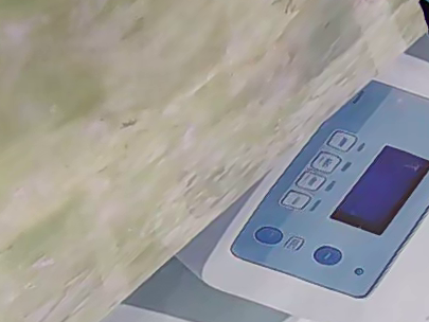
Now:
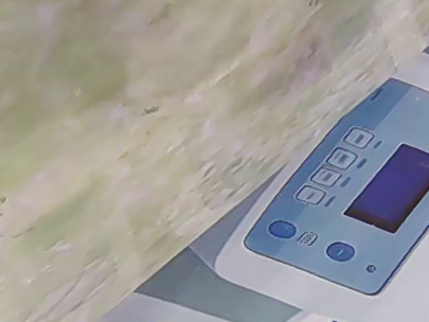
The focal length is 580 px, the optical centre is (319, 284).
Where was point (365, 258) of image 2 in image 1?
[353, 261]
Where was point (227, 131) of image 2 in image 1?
[208, 141]
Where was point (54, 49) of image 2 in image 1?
[26, 67]
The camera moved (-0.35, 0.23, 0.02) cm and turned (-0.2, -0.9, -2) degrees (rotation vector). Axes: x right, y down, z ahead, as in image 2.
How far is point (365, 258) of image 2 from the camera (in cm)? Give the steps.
In image 1: (353, 261)
Lens distortion: small
Without the rotation = (353, 261) rotated by (0.2, 0.9, 2) degrees = (363, 260)
Disparity in x = 363 - 365 = -2 px, too small to triangulate
Depth ≈ 66.2 cm
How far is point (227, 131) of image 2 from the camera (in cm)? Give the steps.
In image 1: (208, 141)
Lens distortion: small
Without the rotation = (208, 141) rotated by (0.2, 0.9, 2) degrees = (222, 136)
Disparity in x = 222 - 227 = -5 px, too small to triangulate
Depth ≈ 40.3 cm
